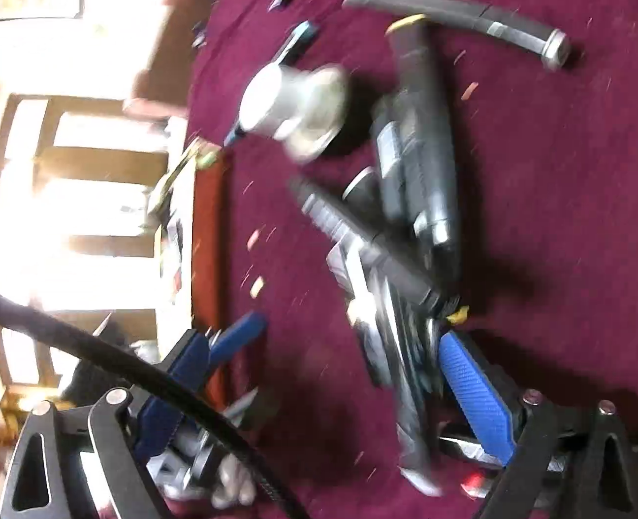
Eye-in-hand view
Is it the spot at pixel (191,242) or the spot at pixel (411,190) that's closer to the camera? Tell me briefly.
The spot at pixel (411,190) is closer to the camera.
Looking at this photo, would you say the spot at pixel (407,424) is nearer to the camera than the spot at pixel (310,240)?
yes
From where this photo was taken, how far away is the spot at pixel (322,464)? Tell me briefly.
187 millimeters or so.
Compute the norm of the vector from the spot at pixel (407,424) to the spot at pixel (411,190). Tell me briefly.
98 millimeters
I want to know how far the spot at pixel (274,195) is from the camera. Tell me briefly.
Roughly 239 millimeters from the viewpoint.
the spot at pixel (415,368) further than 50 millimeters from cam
yes
